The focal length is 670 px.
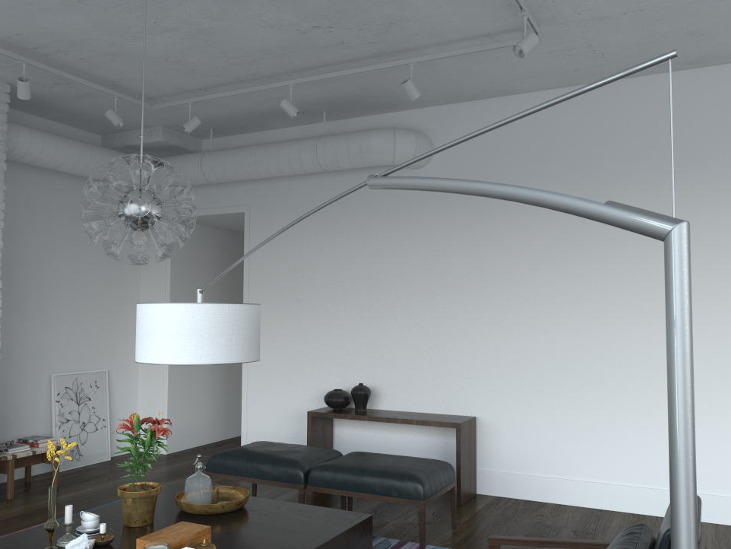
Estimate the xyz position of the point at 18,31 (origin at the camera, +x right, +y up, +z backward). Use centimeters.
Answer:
(-221, 155, -431)

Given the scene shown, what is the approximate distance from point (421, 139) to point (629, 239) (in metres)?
1.84

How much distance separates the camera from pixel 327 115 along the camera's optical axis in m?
6.09

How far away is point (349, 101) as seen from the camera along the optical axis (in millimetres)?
5670

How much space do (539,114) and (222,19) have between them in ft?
8.54

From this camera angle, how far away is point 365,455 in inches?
181

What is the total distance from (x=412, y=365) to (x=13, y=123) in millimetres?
3818

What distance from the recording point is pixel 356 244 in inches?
238

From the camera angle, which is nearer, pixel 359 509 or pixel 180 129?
pixel 359 509

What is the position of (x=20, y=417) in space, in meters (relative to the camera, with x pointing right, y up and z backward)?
(-3.02, -1.25, -5.93)

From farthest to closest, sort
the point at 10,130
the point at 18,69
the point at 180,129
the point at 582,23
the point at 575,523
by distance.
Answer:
the point at 180,129, the point at 10,130, the point at 18,69, the point at 575,523, the point at 582,23

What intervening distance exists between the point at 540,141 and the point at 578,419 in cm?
218

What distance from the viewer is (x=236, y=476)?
4.67 m

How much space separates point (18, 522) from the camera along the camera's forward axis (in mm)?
4659

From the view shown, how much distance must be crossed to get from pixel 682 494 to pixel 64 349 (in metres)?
6.45

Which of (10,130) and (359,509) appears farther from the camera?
(10,130)

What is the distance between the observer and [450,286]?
563 centimetres

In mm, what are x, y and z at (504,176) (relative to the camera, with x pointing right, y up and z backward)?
(1129, 800, -5469)

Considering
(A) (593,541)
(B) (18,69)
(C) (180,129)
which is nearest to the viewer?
(A) (593,541)

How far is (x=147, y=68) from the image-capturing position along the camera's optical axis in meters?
4.93

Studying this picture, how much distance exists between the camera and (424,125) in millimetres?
5818

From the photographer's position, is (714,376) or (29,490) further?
(29,490)

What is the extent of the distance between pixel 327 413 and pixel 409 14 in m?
3.19
